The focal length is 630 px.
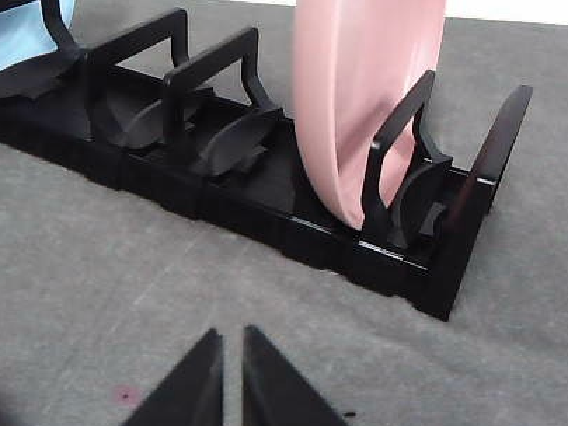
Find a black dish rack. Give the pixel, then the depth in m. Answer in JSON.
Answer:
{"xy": [191, 164], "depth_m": 0.349}

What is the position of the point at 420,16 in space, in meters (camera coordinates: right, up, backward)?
(0.082, 0.119, -0.390)

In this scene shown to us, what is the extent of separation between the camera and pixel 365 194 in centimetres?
30.6

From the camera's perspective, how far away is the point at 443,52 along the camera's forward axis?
62.1cm

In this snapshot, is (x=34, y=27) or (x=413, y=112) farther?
(x=34, y=27)

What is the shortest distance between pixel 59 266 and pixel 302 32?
0.16 m

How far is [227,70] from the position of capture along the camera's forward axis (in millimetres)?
529

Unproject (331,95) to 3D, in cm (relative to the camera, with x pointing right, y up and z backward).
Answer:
(1.8, 4.4, -24.0)

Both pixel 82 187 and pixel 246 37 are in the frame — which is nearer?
pixel 82 187

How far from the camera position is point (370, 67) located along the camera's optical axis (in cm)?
37.4

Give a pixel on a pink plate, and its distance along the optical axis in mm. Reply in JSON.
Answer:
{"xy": [373, 32], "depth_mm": 362}

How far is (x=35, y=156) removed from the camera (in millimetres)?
383

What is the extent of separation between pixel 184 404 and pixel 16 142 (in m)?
0.34

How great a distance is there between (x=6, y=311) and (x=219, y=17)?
17.22 inches

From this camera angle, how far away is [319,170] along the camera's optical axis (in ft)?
0.88

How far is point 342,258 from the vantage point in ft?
1.05

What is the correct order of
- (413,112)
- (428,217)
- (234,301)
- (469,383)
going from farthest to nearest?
(428,217)
(413,112)
(234,301)
(469,383)

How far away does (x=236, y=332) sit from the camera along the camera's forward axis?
0.938 feet

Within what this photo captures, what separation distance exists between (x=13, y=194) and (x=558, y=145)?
37.8 cm
